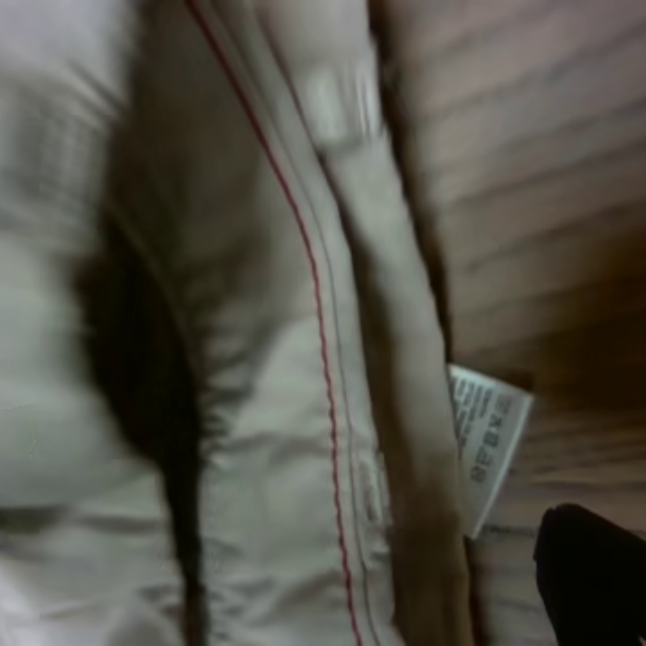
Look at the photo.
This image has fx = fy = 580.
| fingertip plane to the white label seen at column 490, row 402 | 3.2 centimetres. |
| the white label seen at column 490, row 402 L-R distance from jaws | Right 4.7 centimetres. |
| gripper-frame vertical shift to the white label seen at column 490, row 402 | Up 0.5 centimetres. |
